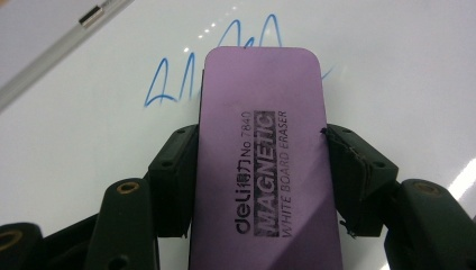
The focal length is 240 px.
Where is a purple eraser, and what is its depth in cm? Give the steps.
Pixel: (265, 222)
Opposite edges: (199, 158), (328, 158)
Apparent size = 328 - 199 = 129 px
True size ≈ 4.4 cm
Distance from the camera = focal length * true size / apparent size = 240 * 4.4 / 129 = 8.2 cm
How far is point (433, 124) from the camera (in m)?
0.116
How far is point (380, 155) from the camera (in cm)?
7.0
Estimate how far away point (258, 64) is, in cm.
9.6
